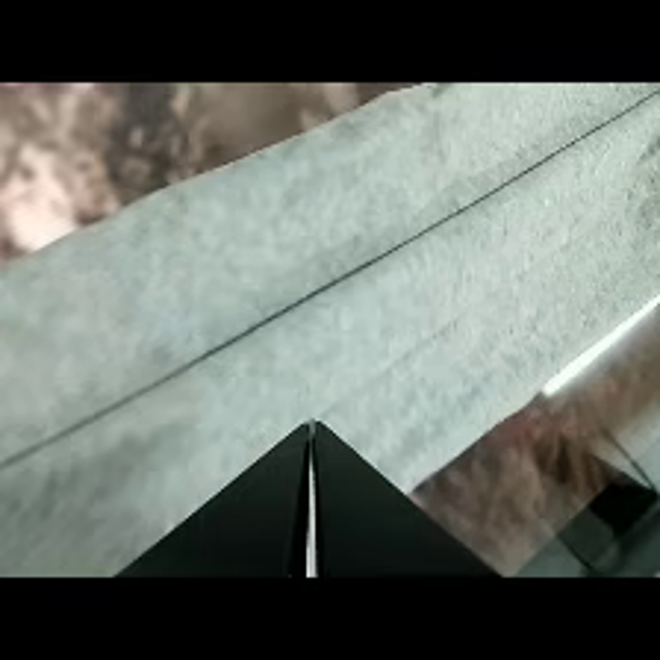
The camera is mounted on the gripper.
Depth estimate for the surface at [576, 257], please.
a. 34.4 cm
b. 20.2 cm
a

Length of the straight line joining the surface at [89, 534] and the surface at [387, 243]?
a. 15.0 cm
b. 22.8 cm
a

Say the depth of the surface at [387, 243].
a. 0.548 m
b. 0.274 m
b

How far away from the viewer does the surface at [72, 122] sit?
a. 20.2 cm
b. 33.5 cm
a

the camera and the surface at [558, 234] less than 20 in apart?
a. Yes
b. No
a

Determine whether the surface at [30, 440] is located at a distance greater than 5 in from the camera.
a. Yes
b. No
a

